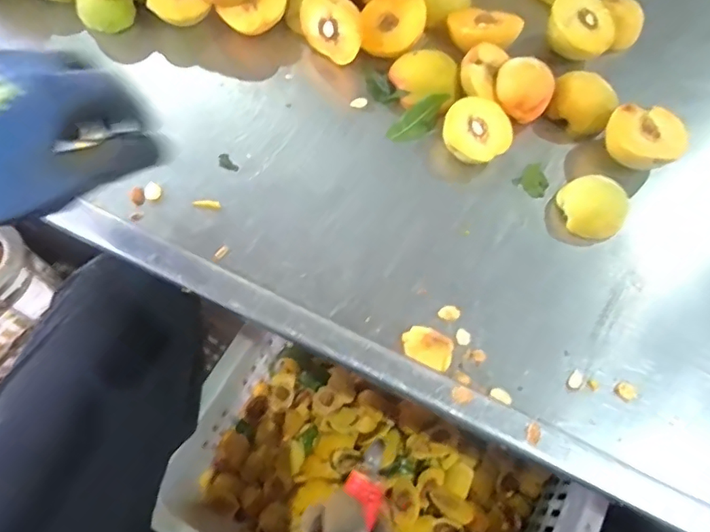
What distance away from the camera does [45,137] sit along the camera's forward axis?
26.4 cm

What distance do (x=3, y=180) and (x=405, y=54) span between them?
340 millimetres

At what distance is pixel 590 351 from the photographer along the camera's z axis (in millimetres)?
404

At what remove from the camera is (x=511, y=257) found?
1.410 feet

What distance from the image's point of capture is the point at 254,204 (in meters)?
0.434

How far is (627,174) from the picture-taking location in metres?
0.472

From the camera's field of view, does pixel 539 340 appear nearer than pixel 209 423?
Yes

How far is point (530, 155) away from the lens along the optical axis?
462 mm

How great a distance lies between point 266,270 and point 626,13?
1.376ft

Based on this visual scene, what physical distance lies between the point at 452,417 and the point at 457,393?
0.015 meters

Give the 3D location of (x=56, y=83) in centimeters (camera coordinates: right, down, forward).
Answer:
(-14.8, -9.1, 26.2)

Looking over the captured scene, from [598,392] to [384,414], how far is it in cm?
26.1

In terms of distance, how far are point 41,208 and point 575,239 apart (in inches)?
14.92

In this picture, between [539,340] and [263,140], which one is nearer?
[539,340]

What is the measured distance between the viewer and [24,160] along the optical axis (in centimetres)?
26.1

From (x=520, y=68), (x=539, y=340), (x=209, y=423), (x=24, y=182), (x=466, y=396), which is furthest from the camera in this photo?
(x=209, y=423)

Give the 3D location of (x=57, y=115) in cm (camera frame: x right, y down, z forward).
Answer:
(-15.0, -7.6, 26.5)

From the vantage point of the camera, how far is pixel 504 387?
15.24 inches

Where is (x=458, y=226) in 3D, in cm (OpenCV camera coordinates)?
(8.4, -3.2, 43.5)

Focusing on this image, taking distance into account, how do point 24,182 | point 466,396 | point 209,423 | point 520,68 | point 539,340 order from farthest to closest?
1. point 209,423
2. point 520,68
3. point 539,340
4. point 466,396
5. point 24,182

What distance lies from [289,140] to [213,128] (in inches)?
2.61

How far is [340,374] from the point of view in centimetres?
62.2
